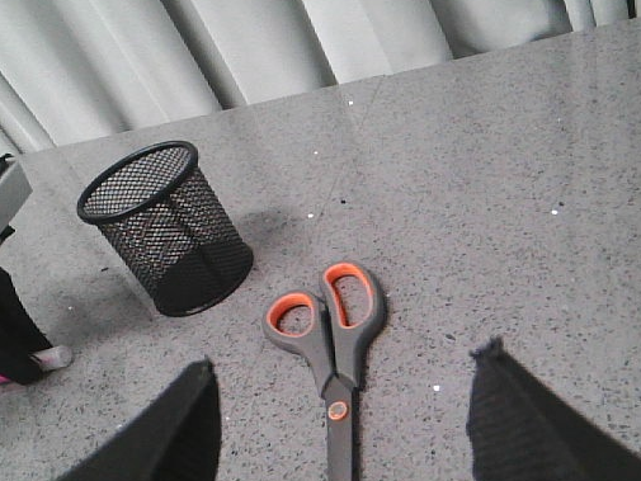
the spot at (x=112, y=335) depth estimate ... 47.0cm.
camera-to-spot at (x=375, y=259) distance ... 41.9cm.
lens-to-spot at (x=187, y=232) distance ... 42.6cm.
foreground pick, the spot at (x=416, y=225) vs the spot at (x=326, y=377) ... The spot at (x=326, y=377).
